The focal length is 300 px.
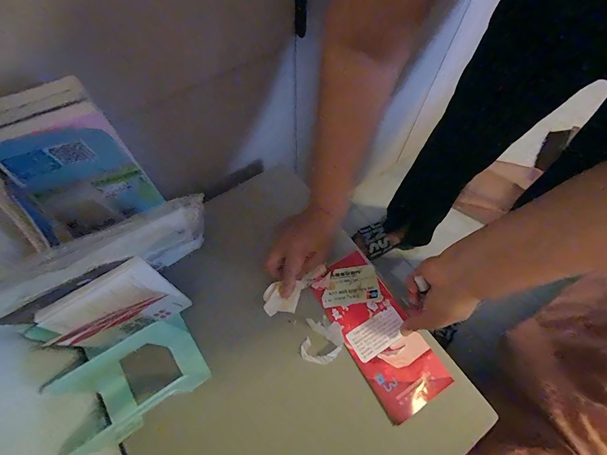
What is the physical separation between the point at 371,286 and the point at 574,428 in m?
0.268

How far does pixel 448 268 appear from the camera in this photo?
0.335m

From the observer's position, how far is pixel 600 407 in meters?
0.352

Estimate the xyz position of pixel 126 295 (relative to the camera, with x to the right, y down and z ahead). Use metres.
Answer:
(-0.187, 0.072, 0.316)

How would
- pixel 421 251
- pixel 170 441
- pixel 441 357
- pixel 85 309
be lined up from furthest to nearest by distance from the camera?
1. pixel 421 251
2. pixel 441 357
3. pixel 170 441
4. pixel 85 309

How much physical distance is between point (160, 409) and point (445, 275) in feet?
1.224

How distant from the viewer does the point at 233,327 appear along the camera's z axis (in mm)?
417

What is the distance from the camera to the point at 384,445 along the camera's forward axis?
36.2cm

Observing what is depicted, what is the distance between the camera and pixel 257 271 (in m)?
0.444

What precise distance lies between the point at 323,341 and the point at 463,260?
0.202m

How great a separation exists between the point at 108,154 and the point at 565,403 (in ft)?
1.895

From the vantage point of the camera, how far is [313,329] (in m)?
0.403

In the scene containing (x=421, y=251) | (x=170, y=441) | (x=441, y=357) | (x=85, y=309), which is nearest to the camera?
(x=85, y=309)

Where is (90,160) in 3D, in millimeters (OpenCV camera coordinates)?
(-187, -59, 262)

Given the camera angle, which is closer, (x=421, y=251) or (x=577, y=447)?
(x=577, y=447)

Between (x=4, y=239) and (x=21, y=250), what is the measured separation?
1.4 centimetres

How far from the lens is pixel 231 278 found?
0.433 m

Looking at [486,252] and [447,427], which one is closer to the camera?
[486,252]

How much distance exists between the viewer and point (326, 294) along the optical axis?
427 mm

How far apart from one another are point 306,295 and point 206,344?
0.149 metres

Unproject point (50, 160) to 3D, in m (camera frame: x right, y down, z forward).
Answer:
(-0.203, -0.053, 0.238)

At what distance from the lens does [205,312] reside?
16.17 inches
